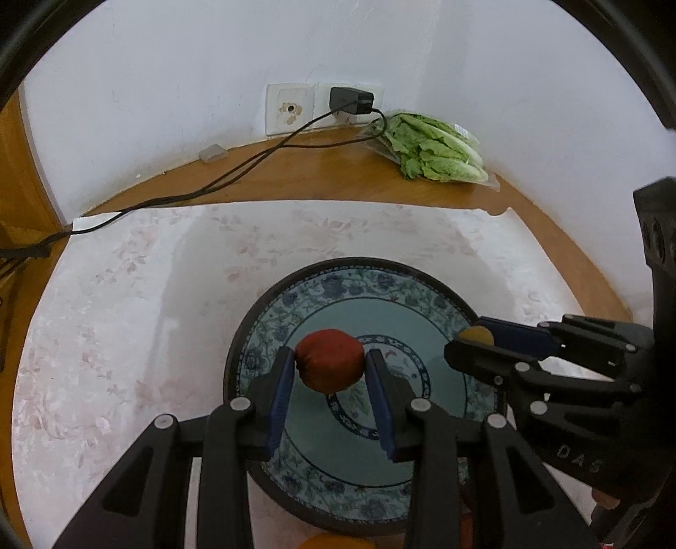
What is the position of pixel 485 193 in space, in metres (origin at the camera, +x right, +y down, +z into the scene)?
(0.274, -0.165, 0.366)

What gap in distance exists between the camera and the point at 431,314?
17.8 centimetres

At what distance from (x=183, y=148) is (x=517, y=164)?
632 mm

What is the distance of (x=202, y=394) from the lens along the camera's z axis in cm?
13.0

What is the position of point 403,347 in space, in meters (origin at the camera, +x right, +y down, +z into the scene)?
(0.050, 0.039, 0.162)

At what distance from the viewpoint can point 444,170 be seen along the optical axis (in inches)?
13.12

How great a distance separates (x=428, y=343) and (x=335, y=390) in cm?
8.4

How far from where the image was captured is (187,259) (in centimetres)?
19.0

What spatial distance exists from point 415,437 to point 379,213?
0.233m

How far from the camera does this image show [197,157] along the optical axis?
30.1 centimetres

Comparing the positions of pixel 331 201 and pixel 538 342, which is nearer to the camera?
pixel 538 342

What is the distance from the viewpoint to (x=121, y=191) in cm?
24.6

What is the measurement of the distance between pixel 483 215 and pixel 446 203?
0.058 m

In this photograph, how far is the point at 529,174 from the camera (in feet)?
1.290

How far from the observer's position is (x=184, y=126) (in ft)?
0.839

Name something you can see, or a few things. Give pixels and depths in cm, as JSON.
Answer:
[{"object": "blue-patterned plate", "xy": [423, 296], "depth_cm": 18.3}, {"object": "red fruit", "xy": [330, 359], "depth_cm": 11.1}]

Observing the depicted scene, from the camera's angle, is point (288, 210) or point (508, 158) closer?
point (288, 210)

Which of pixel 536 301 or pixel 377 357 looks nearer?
pixel 377 357
